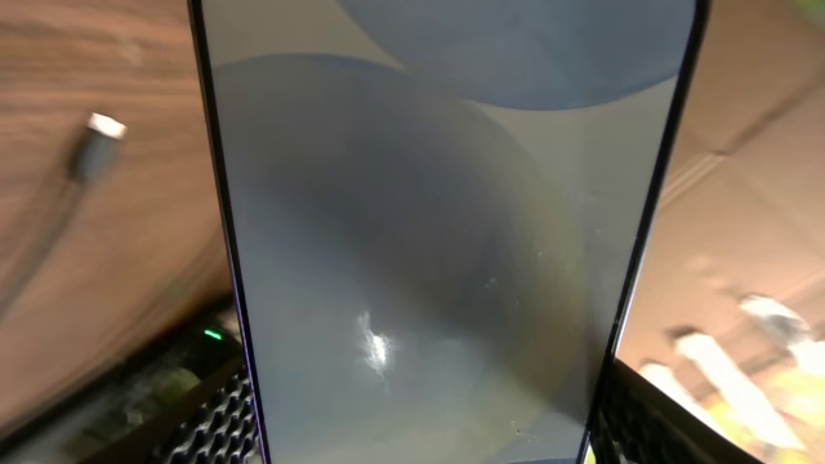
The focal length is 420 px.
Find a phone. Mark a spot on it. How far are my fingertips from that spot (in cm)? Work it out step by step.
Where the fingertips would meet: at (409, 381), depth ~ 9.5 cm
Phone: at (442, 133), depth ~ 6.9 cm
Ahead = object depth - fingertip depth = 6.9 - 9.5 = -2.6 cm
Right of the fingertips ~ 0.6 cm
Down from the fingertips ~ -5.0 cm
Distance = sqrt(ahead**2 + right**2 + down**2) = sqrt((-2.6)**2 + 0.6**2 + (-5.0)**2) = 5.7 cm
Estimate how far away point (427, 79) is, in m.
0.066
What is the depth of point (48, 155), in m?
0.169
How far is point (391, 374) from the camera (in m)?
0.086
